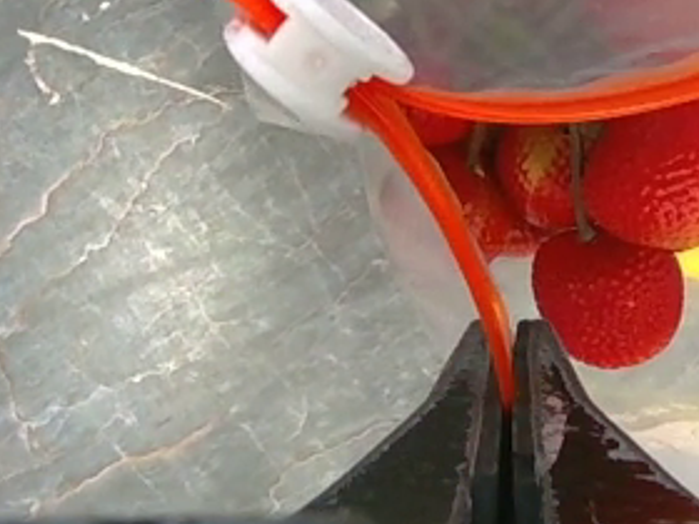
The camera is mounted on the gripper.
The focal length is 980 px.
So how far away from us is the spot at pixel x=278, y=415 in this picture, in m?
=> Approximately 0.37 m.
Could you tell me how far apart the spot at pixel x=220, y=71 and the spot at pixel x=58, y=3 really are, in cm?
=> Approximately 5 cm.
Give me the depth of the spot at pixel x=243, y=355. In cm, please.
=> Approximately 36 cm.
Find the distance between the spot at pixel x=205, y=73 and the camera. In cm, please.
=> Approximately 34 cm.
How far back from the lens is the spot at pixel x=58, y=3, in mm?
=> Approximately 329 mm.
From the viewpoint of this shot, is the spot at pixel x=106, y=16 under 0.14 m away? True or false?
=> False.
